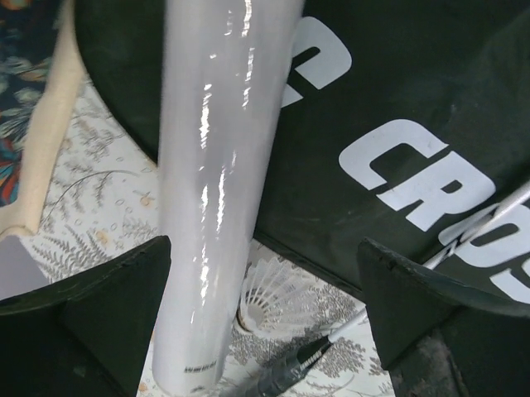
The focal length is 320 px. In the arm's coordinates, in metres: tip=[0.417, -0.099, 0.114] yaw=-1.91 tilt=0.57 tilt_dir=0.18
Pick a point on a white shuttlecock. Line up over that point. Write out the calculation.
White shuttlecock: pixel (278, 301)
Spot straight below the gripper: (299, 187)
Error right in the picture ~ -0.017 m
Error up in the picture ~ -0.115 m
Picture right, in the arm's axes = (cos(yaw), sin(yaw)) = (cos(-1.91), sin(-1.91)) = (-0.333, -0.943)
Picture up, in the arm's axes = (-sin(yaw), cos(yaw)) = (0.943, -0.333)
Move = error right * picture right + error up * picture up = -0.017 * (-0.333, -0.943) + (-0.115) * (0.943, -0.333) = (-0.103, 0.054) m
Target = tip + move = (0.417, -0.099) + (-0.103, 0.054) = (0.314, -0.045) m
Length of the move = sqrt((-0.103)**2 + 0.054**2) = 0.116 m
Lined up before moving (within 0.02 m)? 0.116 >= 0.02, so no
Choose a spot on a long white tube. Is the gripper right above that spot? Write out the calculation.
Long white tube: pixel (227, 62)
Spot straight below the gripper: (299, 187)
Error right in the picture ~ -0.025 m
Error up in the picture ~ 0.078 m
Picture right, in the arm's axes = (cos(yaw), sin(yaw)) = (cos(-1.91), sin(-1.91)) = (-0.333, -0.943)
Picture up, in the arm's axes = (-sin(yaw), cos(yaw)) = (0.943, -0.333)
Move = error right * picture right + error up * picture up = -0.025 * (-0.333, -0.943) + 0.078 * (0.943, -0.333) = (0.082, -0.002) m
Target = tip + move = (0.417, -0.099) + (0.082, -0.002) = (0.499, -0.101) m
Length of the move = sqrt(0.082**2 + (-0.002)**2) = 0.082 m
Lined up (within 0.02 m)? 0.082 >= 0.02, so no
